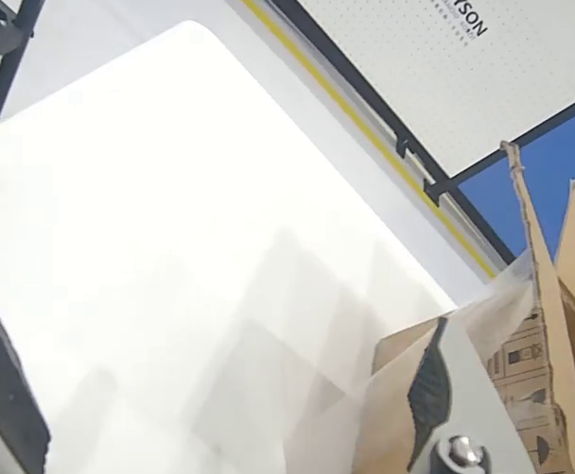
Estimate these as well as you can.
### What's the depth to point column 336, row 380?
roughly 38.5 centimetres

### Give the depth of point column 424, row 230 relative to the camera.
roughly 233.9 centimetres

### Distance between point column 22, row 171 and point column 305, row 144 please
roughly 33.6 centimetres

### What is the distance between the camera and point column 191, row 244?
roughly 34.0 centimetres

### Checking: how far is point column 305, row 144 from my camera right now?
roughly 54.0 centimetres

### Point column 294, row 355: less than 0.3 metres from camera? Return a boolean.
false

